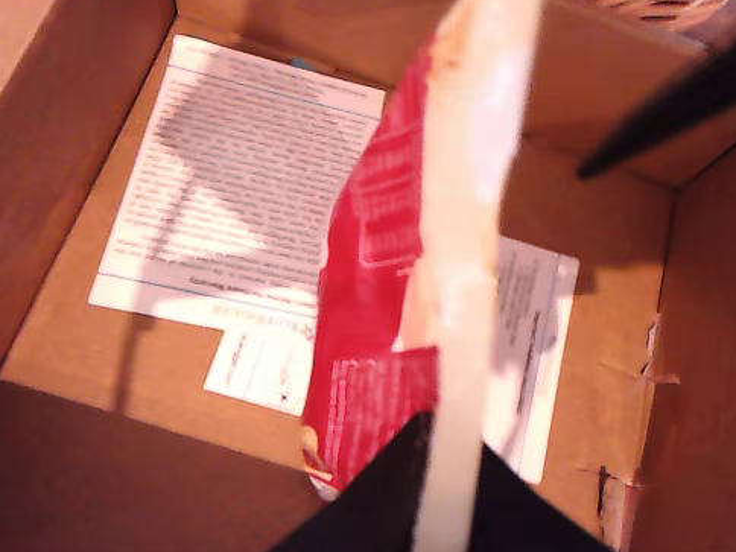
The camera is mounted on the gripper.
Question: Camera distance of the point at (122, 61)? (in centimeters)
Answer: 22.2 centimetres

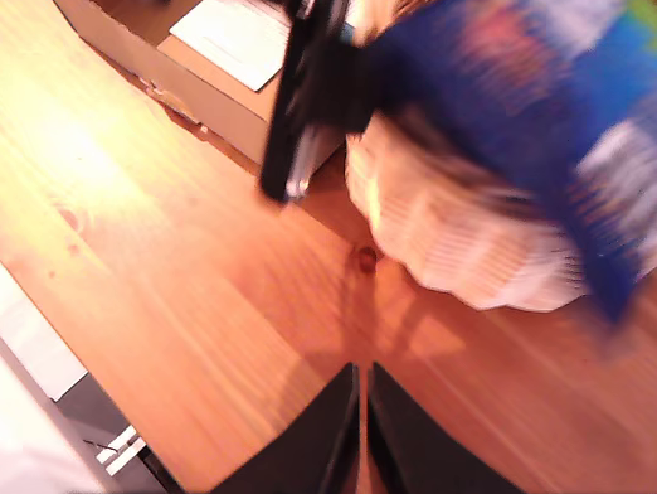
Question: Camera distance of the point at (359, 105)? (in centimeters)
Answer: 17.7 centimetres

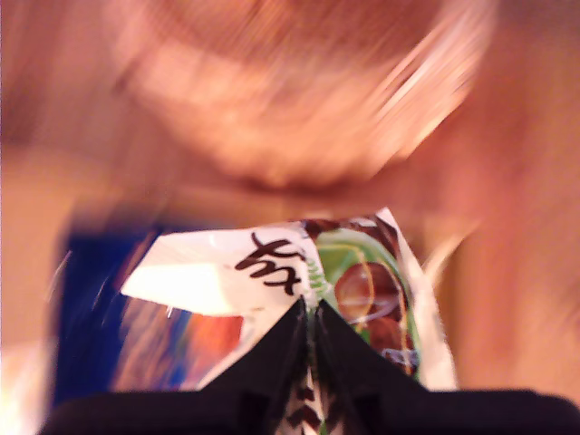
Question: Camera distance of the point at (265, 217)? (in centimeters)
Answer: 32.7 centimetres

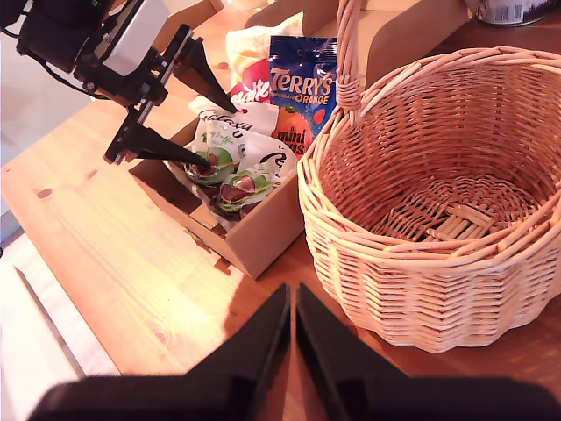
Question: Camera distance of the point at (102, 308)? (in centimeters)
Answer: 42.1 centimetres

